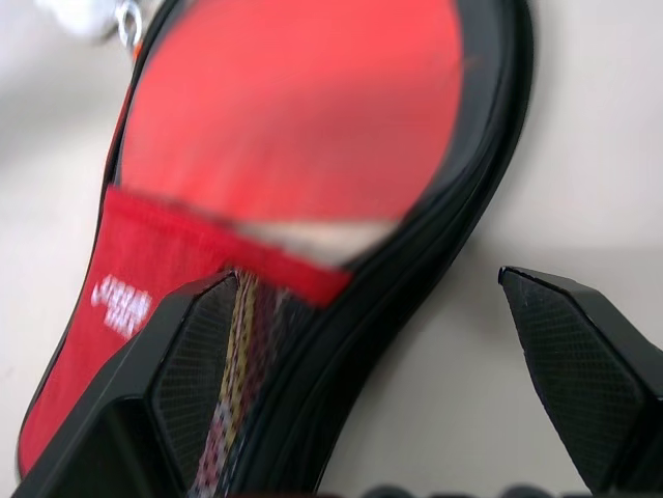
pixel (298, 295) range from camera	115mm
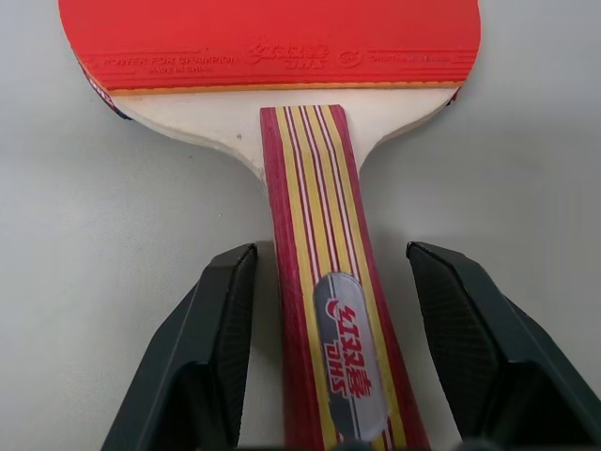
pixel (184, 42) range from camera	109mm
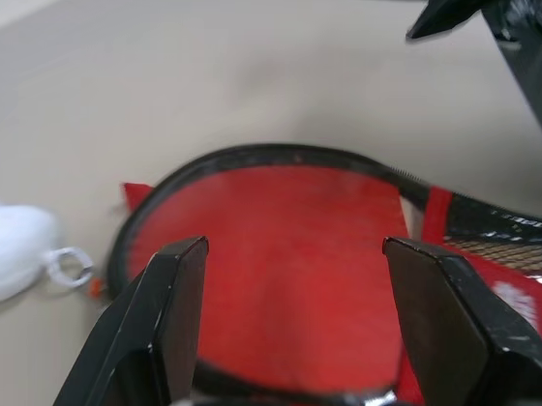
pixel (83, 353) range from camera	60mm
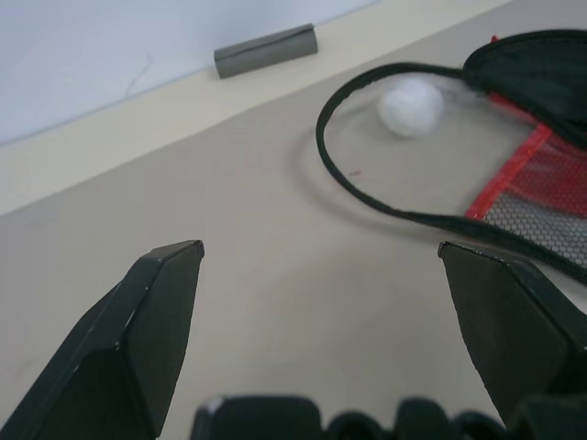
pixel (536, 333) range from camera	66mm
